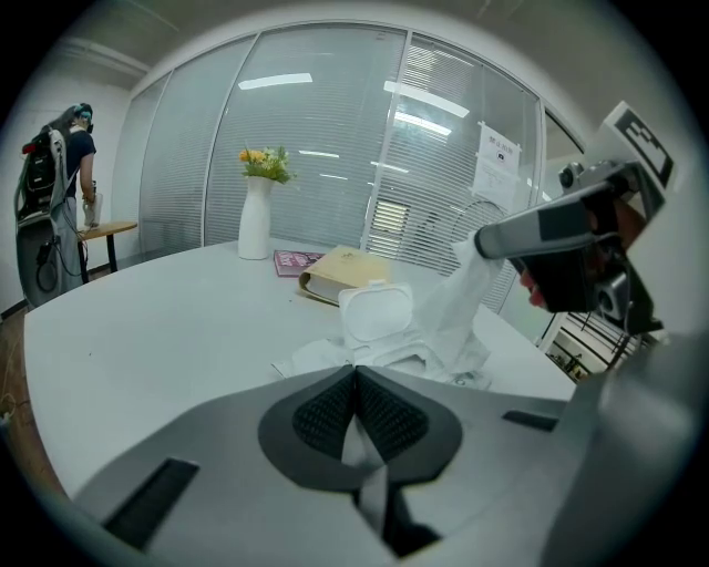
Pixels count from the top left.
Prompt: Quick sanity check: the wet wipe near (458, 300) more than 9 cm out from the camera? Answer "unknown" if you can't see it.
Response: yes

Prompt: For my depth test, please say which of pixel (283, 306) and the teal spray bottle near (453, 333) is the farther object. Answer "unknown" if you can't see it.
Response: unknown

